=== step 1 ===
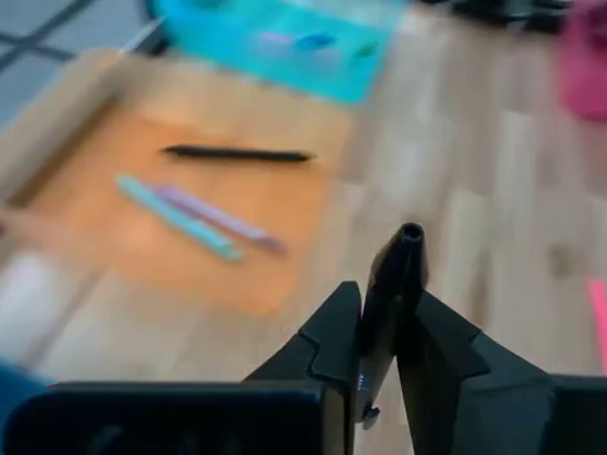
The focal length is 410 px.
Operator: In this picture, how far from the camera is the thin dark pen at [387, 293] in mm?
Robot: About 82 millimetres from the camera.
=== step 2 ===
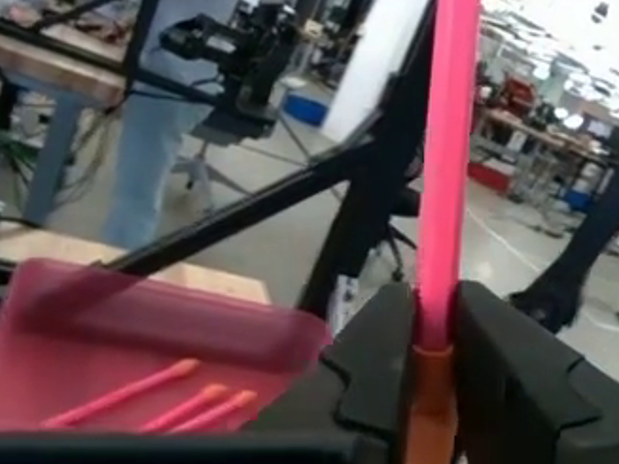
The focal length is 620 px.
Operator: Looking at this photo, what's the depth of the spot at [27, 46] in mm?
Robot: The depth is 1611 millimetres.
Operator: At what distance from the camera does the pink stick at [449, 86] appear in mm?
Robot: Its depth is about 99 millimetres.
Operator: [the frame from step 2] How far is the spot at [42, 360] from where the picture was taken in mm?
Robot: 499 millimetres or so.
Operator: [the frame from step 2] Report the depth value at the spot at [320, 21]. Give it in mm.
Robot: It's 4691 millimetres away.
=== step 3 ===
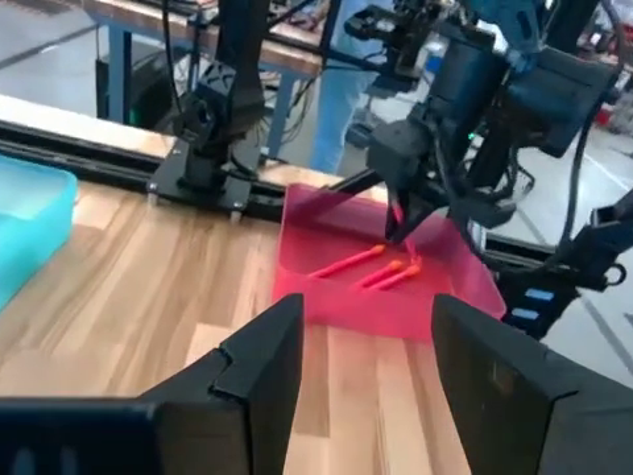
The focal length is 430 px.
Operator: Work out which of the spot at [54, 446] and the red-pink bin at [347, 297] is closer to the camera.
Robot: It looks like the spot at [54, 446] is nearer.
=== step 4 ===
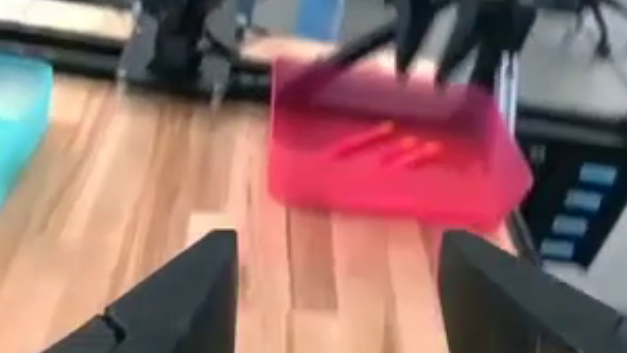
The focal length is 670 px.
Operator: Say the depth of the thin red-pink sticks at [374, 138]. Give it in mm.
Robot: Somewhere near 777 millimetres.
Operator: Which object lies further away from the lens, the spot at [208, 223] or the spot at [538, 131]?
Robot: I think the spot at [538, 131].
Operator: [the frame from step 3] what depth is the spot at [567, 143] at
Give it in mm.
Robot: Around 359 millimetres.
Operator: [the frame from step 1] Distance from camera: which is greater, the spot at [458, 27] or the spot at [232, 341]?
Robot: The spot at [458, 27].
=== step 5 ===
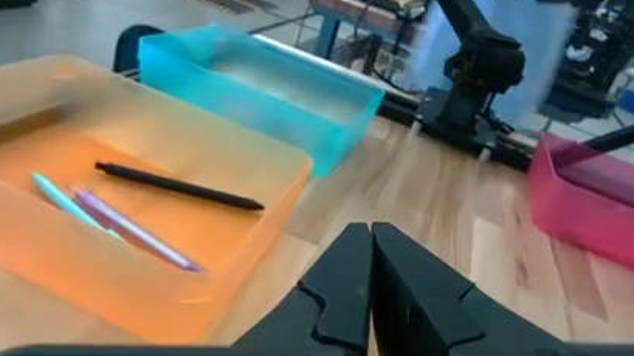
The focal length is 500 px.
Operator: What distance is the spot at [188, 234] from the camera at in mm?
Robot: Looks like 393 millimetres.
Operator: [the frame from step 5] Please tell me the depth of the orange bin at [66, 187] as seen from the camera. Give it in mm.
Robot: 396 millimetres, roughly.
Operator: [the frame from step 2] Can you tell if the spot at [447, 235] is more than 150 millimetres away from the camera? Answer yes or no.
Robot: No
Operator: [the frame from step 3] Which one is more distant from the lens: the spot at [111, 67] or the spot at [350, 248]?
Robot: I think the spot at [111, 67].
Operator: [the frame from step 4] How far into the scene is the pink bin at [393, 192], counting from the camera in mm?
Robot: Roughly 649 millimetres from the viewpoint.
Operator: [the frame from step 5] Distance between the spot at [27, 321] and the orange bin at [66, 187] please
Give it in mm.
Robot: Roughly 133 millimetres in a straight line.
